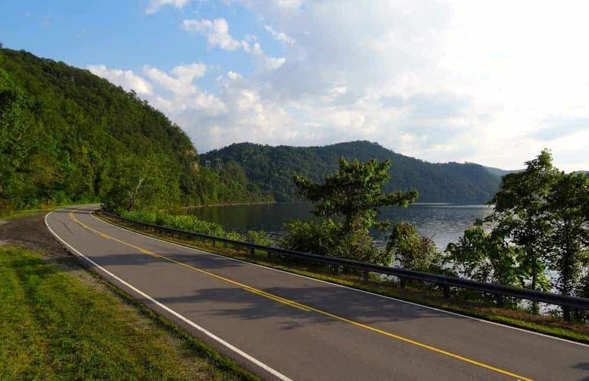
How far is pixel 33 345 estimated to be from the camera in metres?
7.33

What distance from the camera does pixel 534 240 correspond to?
1488cm

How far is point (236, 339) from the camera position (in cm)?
793

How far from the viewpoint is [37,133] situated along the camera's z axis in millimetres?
63688

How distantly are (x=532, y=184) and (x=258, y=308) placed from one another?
13391mm

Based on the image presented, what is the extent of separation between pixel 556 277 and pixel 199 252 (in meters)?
25.4

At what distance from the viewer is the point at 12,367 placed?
642 cm

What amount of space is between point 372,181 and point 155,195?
4532 cm

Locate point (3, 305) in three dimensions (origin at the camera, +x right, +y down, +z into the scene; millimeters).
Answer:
(-8642, 3408, 9648)

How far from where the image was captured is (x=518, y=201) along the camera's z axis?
14969 mm

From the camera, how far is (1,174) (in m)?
42.3

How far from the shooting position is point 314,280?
46.7 feet

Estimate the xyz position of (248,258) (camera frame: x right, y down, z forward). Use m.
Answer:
(-2.72, 4.04, 19.38)

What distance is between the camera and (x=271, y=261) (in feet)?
62.2

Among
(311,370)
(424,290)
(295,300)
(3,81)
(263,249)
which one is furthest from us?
(3,81)

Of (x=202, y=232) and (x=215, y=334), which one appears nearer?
(x=215, y=334)

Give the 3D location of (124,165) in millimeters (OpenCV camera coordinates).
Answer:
(-28660, -4172, 54844)

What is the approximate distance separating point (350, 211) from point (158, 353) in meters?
15.2

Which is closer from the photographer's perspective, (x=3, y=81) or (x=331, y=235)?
(x=331, y=235)

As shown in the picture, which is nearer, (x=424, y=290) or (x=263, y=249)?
(x=424, y=290)

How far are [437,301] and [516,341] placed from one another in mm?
3346

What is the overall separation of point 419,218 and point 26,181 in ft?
259

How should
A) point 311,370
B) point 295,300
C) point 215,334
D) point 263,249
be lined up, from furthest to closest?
1. point 263,249
2. point 295,300
3. point 215,334
4. point 311,370
